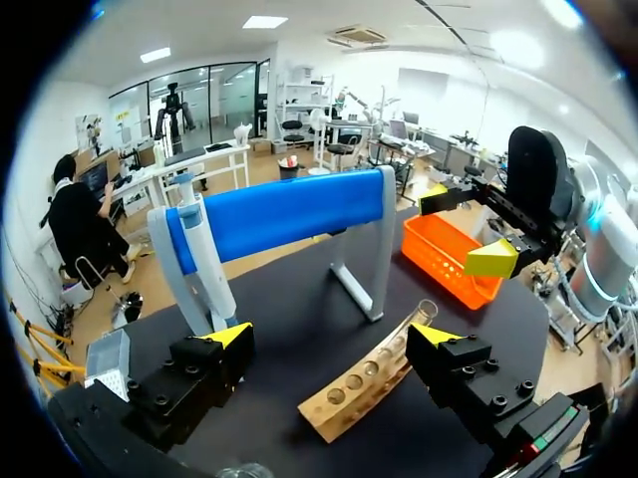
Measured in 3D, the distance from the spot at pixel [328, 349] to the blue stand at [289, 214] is 24.7cm.
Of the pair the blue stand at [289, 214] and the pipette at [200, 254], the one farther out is the blue stand.
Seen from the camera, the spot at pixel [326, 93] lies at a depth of 392.5cm.
